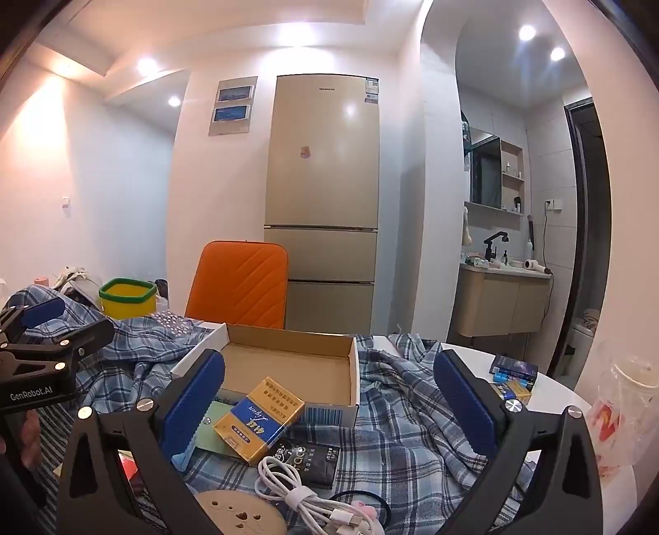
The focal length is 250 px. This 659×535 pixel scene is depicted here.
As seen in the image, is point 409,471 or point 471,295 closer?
point 409,471

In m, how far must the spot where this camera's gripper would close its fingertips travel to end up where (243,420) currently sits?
0.157

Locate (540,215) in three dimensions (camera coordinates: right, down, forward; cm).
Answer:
(170.1, -50.2, 146.7)

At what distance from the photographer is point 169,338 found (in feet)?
1.342

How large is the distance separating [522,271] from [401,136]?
120.9 centimetres

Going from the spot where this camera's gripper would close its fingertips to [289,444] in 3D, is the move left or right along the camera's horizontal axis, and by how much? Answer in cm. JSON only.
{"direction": "left", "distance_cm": 4.0}

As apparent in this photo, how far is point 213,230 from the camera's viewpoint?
160.5 centimetres

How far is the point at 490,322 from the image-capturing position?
128.4cm

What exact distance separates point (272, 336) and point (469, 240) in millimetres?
1198

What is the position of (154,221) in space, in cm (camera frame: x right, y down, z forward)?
(-232.7, -75.1, 271.7)

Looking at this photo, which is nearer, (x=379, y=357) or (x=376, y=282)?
(x=379, y=357)

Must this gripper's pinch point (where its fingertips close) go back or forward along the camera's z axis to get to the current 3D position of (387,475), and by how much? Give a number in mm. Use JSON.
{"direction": "forward", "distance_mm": 57}

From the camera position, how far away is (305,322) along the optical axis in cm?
119.2

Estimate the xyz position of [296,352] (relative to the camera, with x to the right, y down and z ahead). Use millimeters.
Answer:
(-58, 132, 432)

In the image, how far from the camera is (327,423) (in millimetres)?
251

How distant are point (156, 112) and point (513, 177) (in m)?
3.804

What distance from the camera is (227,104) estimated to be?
4.673 feet

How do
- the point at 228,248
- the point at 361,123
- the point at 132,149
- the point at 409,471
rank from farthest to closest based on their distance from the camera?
the point at 132,149
the point at 361,123
the point at 228,248
the point at 409,471

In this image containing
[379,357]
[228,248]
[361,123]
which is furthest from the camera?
[361,123]

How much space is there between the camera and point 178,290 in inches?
66.41

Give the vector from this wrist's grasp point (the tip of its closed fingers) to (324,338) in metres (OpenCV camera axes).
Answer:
(-0.010, 0.069, 0.298)

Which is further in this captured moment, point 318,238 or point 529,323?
point 529,323

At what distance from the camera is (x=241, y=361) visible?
15.13 inches

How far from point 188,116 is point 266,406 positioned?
6.874 ft

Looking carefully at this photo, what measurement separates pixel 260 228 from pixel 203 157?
27.98 inches

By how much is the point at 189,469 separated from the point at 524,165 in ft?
8.071

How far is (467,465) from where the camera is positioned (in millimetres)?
172
